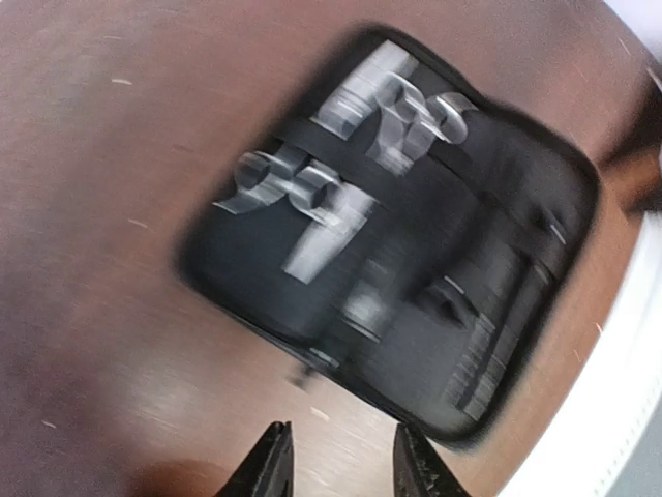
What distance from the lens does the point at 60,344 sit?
6.95 inches

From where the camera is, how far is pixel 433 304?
0.20m

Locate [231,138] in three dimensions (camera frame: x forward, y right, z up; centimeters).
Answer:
(20.6, -6.9, 7.7)

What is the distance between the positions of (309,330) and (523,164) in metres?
0.19

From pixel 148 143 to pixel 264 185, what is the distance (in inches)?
3.53

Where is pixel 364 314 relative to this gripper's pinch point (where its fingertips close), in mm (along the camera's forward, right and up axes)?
(103, 13, 22)

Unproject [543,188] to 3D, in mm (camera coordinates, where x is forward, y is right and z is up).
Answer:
(218, 147, 50)

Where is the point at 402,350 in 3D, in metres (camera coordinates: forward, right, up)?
(0.197, 0.037, -0.053)

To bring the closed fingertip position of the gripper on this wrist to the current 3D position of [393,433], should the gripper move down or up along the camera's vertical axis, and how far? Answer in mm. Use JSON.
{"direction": "down", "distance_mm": 56}

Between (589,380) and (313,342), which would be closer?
(313,342)

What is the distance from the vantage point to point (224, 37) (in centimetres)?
21.3

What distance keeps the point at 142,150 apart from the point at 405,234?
0.588 ft

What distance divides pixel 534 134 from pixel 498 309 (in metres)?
0.14

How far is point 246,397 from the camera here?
7.49 inches

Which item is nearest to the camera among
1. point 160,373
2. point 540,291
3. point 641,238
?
point 160,373

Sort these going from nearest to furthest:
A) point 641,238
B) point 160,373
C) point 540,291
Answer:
1. point 160,373
2. point 540,291
3. point 641,238

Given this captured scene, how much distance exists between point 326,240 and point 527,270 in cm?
13.3

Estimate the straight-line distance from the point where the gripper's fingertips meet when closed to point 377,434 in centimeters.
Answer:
12.0

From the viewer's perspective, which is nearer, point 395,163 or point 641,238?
point 395,163

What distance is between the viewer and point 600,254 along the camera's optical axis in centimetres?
23.4

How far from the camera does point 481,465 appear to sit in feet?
0.67

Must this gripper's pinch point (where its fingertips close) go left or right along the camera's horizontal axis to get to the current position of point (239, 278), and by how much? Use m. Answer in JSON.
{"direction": "left", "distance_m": 0.057}

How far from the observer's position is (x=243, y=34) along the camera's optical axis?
0.706 ft

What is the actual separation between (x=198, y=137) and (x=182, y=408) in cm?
17.1

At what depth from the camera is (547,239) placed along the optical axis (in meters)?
0.21

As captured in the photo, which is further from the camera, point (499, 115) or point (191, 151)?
point (499, 115)

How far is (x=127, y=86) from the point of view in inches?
7.88
